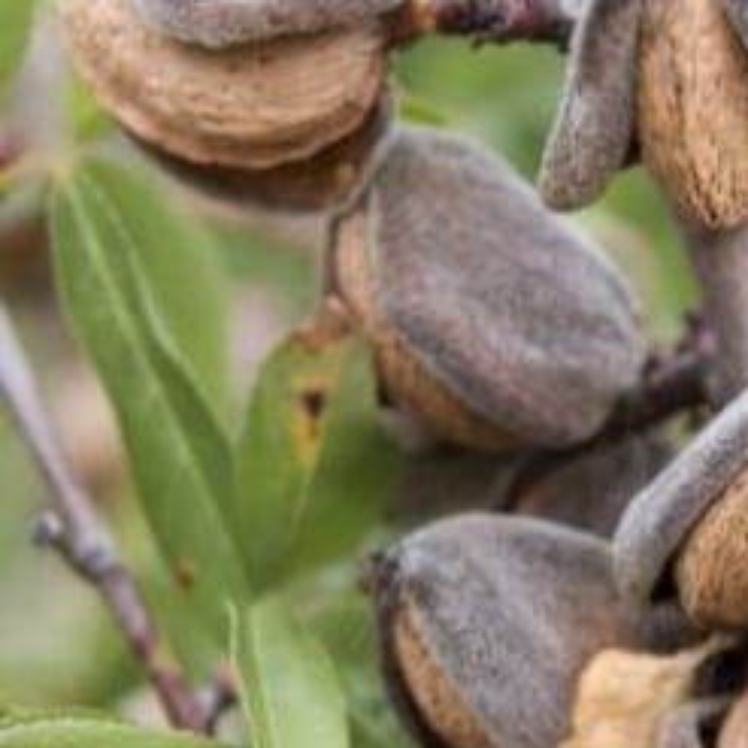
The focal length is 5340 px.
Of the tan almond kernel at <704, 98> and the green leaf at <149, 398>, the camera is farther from the green leaf.
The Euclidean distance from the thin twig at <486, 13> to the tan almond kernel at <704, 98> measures 3 centimetres.
